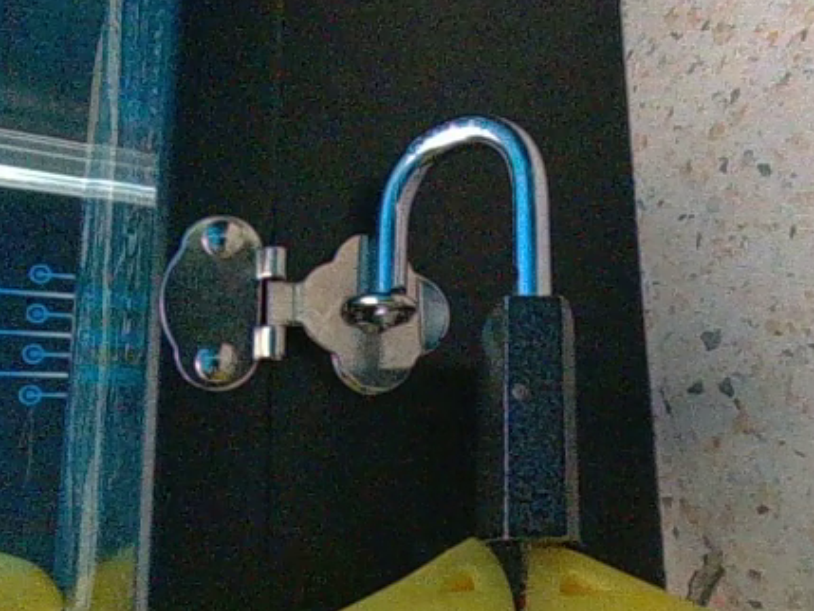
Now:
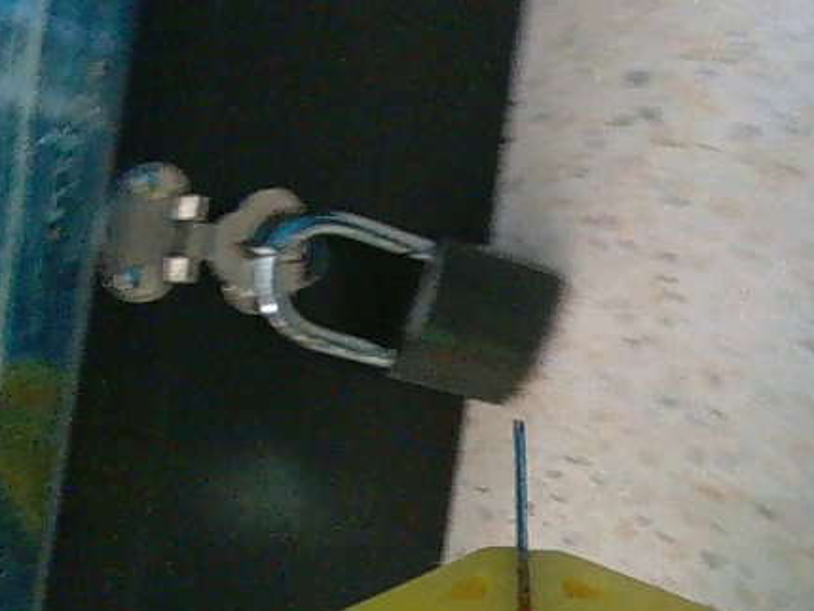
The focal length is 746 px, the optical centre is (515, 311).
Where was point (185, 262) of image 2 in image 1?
moved
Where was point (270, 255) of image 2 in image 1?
moved
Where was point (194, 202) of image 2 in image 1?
moved
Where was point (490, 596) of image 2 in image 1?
on the gripper
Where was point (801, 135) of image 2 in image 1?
out of view
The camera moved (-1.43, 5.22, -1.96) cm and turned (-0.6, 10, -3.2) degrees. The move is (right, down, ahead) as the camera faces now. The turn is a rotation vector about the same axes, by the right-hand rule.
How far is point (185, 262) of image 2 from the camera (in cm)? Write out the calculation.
Match in image 1: it moved, so can't triangulate
Depth by eye ≈ 12.4 cm
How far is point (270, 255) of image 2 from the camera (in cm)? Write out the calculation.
Match in image 1: it moved, so can't triangulate
Depth by eye ≈ 13.1 cm
